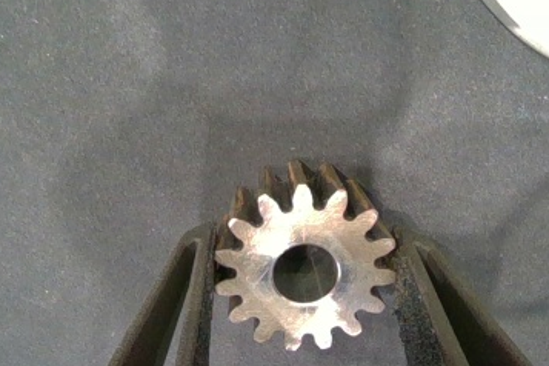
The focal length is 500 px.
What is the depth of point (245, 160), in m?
0.129
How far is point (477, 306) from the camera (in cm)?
9.4
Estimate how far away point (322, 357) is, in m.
0.156
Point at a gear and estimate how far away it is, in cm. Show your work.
Position in the image: (282, 223)
Edge pixels: (216, 256), (383, 256)
Apparent size = 383 − 216 = 167 px
Actual size ≈ 3.9 cm
Depth = focal length × actual size / apparent size = 500 × 3.9 / 167 = 11.7 cm
